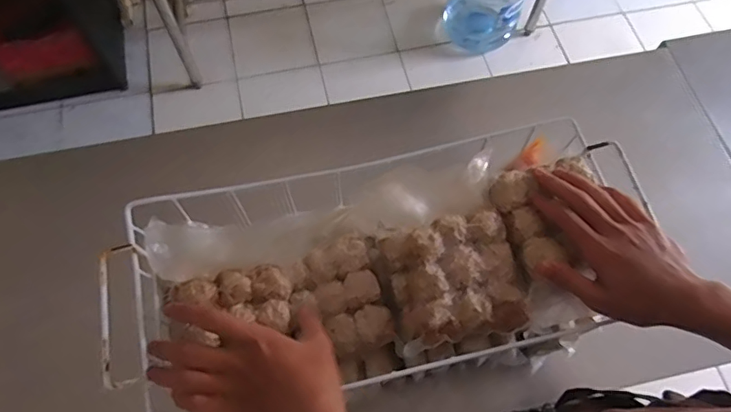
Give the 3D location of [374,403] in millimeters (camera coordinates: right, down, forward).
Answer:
(11, 242, 623)

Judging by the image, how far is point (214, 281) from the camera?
50.6 centimetres

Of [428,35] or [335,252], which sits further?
[428,35]

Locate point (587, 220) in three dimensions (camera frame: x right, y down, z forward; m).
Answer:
(0.217, 0.014, 0.497)

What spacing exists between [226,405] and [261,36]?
174.9 centimetres

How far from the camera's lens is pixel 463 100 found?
810 mm

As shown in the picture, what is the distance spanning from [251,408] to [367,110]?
50.1 centimetres

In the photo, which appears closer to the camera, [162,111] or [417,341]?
[417,341]

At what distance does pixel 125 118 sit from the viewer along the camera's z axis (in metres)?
1.78

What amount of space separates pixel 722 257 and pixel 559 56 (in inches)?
53.86

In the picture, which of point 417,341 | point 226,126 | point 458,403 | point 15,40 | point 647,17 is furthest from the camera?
point 647,17

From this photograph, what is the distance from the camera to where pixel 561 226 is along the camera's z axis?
0.50 meters

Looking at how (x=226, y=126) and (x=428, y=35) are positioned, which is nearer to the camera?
(x=226, y=126)

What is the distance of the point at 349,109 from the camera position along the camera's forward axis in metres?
0.79

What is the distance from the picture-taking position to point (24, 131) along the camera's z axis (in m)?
1.71

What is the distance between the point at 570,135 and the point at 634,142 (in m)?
0.25

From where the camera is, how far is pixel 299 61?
77.14 inches

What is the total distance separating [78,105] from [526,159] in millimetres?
1712

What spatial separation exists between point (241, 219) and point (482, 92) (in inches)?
17.32

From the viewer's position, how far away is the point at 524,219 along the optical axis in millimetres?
523

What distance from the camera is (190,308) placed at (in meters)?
0.45

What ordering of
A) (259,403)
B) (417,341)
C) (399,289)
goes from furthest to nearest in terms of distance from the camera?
(399,289), (417,341), (259,403)

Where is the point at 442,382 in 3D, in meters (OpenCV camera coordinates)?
(0.097, 0.224, 0.646)
